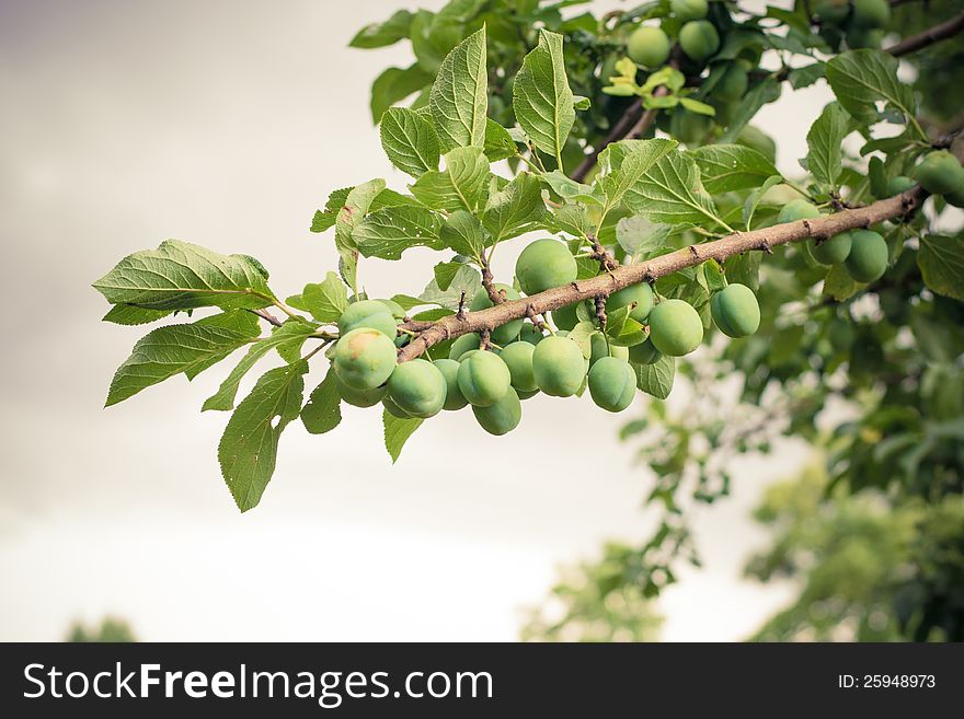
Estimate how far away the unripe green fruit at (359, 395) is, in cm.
127.4
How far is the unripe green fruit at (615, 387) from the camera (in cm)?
131.1
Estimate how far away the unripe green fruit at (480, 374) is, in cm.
126.6
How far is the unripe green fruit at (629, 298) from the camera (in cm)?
134.5
